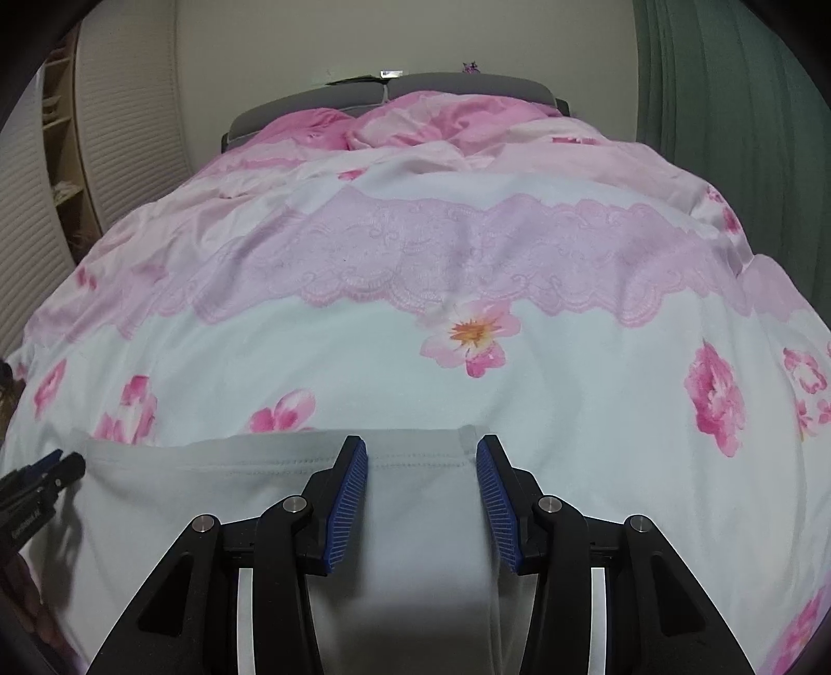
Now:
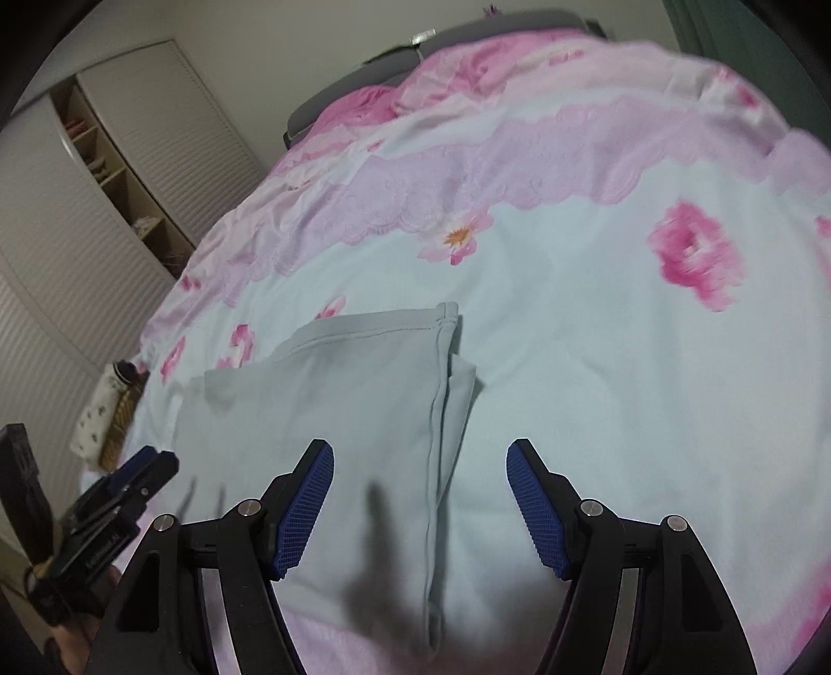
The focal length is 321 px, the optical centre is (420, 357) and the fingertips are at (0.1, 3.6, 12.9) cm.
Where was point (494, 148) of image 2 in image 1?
[507, 224]
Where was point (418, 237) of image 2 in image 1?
[417, 321]
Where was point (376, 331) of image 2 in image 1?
[384, 461]
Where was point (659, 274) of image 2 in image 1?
[695, 422]
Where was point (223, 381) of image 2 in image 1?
[111, 458]
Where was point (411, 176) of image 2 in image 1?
[407, 230]
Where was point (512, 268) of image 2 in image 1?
[548, 395]
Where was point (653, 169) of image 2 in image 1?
[673, 296]
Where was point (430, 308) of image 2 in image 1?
[452, 433]
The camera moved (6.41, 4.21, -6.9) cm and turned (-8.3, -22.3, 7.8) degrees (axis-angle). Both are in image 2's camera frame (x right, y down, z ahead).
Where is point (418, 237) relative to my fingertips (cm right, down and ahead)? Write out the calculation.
Match in image 1: (417, 321)
Lens distortion: small
Without the rotation = (417, 321) rotated by (8.3, 22.3, -7.8) degrees = (541, 259)
Shift in x = 541 − 418 = 123 px
Pixels from centre = 541 − 420 = 121 px
Depth = (focal length × move right − pixels from centre × move ahead) ÷ shift = (321 × 6.41 − 121 × (-6.9)) ÷ 123 = (2057.61 − (-834.9)) ÷ 123 = 2892.51 ÷ 123 = 23.5 cm
Right of the camera ≈ -0.1 cm
Down from the camera ≈ -9.3 cm
Offset = (right, down, depth) − fingertips = (-0.1, -9.3, 23.5) − (0.1, 3.6, 12.9) = (-0.2, -12.9, 10.6) cm
Between the fingers? no
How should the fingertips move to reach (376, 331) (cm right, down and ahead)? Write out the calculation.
Match in image 1: (384, 461)
Lens distortion: small
Without the rotation = (384, 461) rotated by (8.3, 22.3, -7.8) degrees = (522, 410)
Shift in x = 522 − 376 = 146 px
Pixels from centre = 522 − 420 = 102 px
Depth = (focal length × move right − pixels from centre × move ahead) ÷ shift = (321 × 6.41 − 102 × (-6.9)) ÷ 146 = (2057.61 − (-703.8)) ÷ 146 = 2761.41 ÷ 146 = 18.9 cm
Right of the camera = (x − centre x) × depth ÷ focal length = (376 − 420) × 18.9 ÷ 321 = -2.6 cm
Down from the camera = (y − centre y) × depth ÷ focal length = (331 − 357) × 18.9 ÷ 321 = -1.5 cm
Offset = (right, down, depth) − fingertips = (-2.6, -1.5, 18.9) − (0.1, 3.6, 12.9) = (-2.7, -5.1, 6.0) cm
Between the fingers? no
